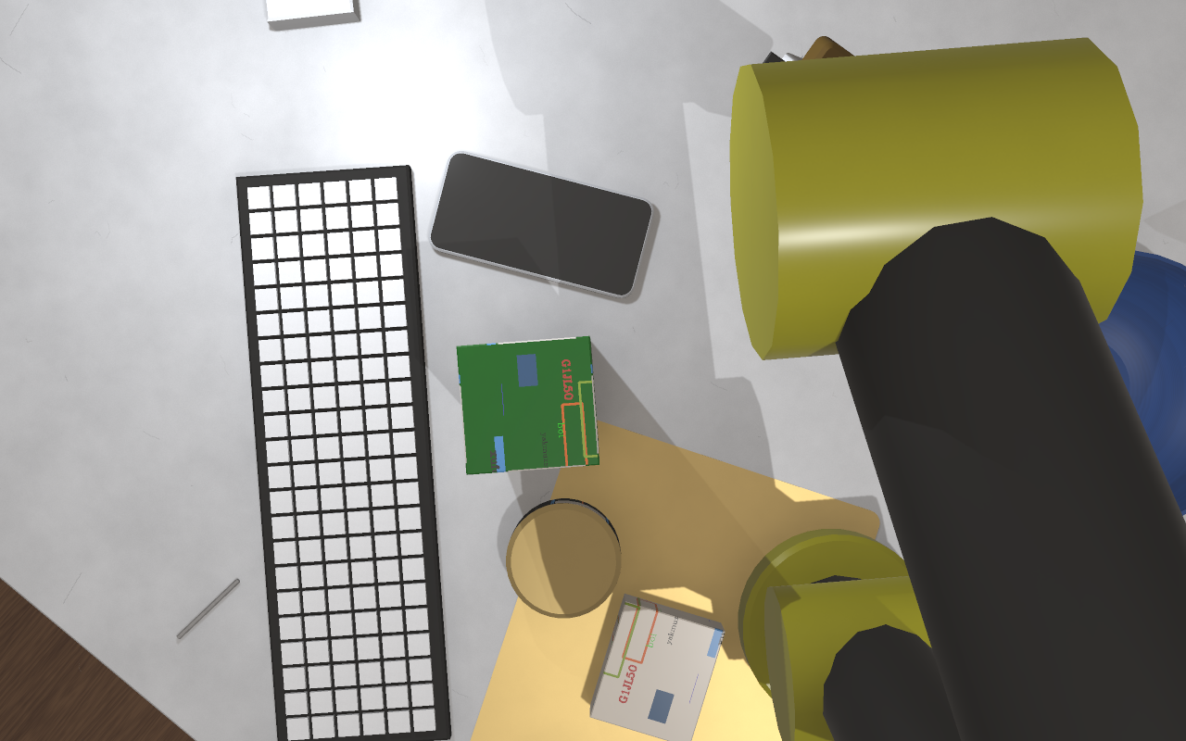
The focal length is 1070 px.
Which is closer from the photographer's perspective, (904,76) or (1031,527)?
(1031,527)

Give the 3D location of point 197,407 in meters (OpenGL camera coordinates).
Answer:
(-0.302, -0.028, -0.814)

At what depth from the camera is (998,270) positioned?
33.2 cm

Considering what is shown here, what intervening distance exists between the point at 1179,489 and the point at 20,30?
3.033 ft

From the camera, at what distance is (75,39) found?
81.0cm

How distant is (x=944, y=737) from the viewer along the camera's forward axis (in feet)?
1.75

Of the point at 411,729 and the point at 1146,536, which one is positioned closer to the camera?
the point at 1146,536

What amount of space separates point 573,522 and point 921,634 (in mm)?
254

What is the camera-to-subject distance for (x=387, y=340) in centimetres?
79.6

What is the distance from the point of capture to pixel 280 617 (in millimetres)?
802

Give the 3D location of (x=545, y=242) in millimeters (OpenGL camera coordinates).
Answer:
(-36, 97, -804)

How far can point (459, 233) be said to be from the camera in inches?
31.65

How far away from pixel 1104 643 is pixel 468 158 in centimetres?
61.3

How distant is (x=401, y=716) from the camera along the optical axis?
0.80 metres

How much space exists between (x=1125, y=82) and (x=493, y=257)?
49.7 cm

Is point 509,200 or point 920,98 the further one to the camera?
point 509,200

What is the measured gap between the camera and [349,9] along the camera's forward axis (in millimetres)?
784
